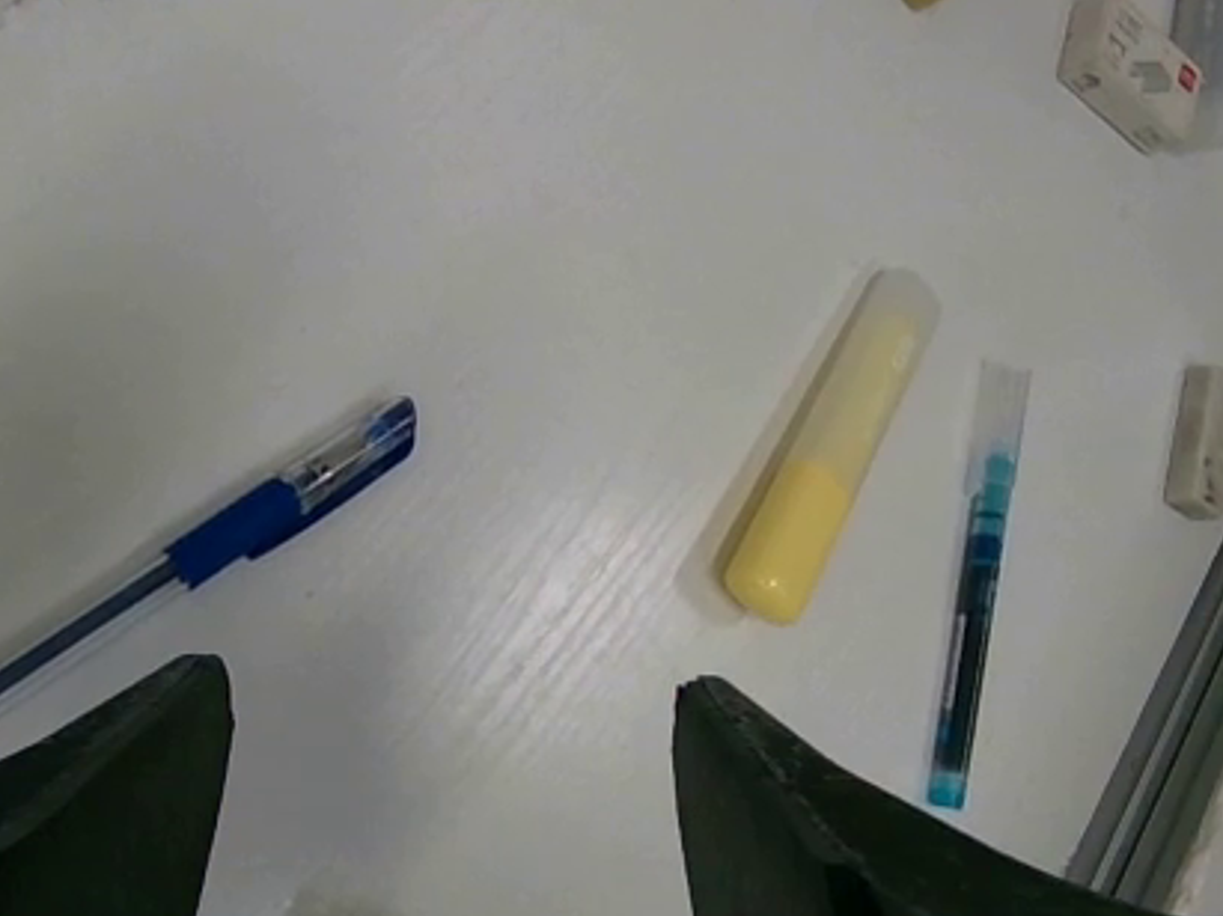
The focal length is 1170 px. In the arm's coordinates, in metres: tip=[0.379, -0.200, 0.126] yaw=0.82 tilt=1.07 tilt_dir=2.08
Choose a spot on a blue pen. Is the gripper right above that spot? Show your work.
Blue pen: pixel (108, 617)
Going straight down, the gripper lands at: (209, 692)
Offset right in the picture ~ -0.022 m
Offset up in the picture ~ 0.015 m
Picture right, in the arm's axes = (cos(yaw), sin(yaw)) = (cos(0.82), sin(0.82)) = (0.682, 0.731)
Picture up, in the arm's axes = (-sin(yaw), cos(yaw)) = (-0.731, 0.682)
Move = offset right * picture right + offset up * picture up = -0.022 * (0.682, 0.731) + 0.015 * (-0.731, 0.682) = (-0.026, -0.006) m
New position = tip + move = (0.379, -0.200) + (-0.026, -0.006) = (0.353, -0.206) m
Length of the move = sqrt((-0.026)**2 + (-0.006)**2) = 0.027 m
Lined up (within 0.02 m)? 0.027 >= 0.02, so no
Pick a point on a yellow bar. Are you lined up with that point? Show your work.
Yellow bar: pixel (825, 447)
Going straight down, the gripper lands at: (209, 692)
Offset right in the picture ~ 0.163 m
Offset up in the picture ~ 0.067 m
Picture right, in the arm's axes = (cos(yaw), sin(yaw)) = (cos(0.82), sin(0.82)) = (0.682, 0.731)
Picture up, in the arm's axes = (-sin(yaw), cos(yaw)) = (-0.731, 0.682)
Move = offset right * picture right + offset up * picture up = 0.163 * (0.682, 0.731) + 0.067 * (-0.731, 0.682) = (0.062, 0.165) m
New position = tip + move = (0.379, -0.200) + (0.062, 0.165) = (0.441, -0.035) m
Length of the move = sqrt(0.062**2 + 0.165**2) = 0.176 m
Lined up (within 0.02 m)? 0.176 >= 0.02, so no
